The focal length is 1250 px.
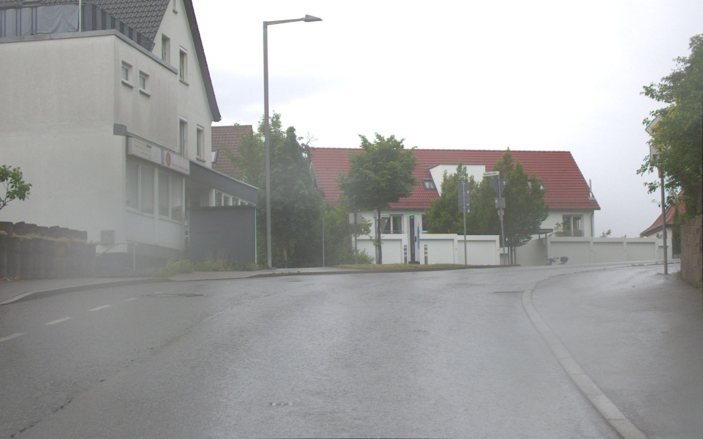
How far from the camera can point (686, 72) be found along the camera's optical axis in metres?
25.9

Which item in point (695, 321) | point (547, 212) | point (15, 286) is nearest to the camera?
point (695, 321)

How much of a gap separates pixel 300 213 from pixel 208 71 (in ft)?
46.3

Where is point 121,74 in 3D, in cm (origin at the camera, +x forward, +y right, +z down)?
(3613, -656, -401)

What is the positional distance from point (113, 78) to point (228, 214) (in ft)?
21.4

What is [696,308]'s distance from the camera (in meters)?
15.4

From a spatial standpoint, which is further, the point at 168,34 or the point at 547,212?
the point at 547,212

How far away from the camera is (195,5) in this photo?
47.3m

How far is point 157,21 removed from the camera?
143 ft

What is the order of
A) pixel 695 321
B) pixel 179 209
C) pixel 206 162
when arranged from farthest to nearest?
1. pixel 206 162
2. pixel 179 209
3. pixel 695 321

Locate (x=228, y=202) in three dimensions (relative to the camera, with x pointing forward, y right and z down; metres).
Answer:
(40.46, -3.88, -0.42)

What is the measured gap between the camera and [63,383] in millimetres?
10054

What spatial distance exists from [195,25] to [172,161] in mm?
10050

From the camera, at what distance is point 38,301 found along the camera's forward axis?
17865 mm

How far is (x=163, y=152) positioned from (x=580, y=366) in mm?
28103

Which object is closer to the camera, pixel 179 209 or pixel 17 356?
pixel 17 356

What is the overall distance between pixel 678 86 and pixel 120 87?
16.7 metres

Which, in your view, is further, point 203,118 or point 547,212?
point 547,212

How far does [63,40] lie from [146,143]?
388 cm

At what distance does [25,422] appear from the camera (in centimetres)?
848

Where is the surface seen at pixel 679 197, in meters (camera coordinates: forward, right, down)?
(19.57, 5.14, -0.28)

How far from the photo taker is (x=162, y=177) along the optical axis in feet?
126

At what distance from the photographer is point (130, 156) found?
35870 millimetres
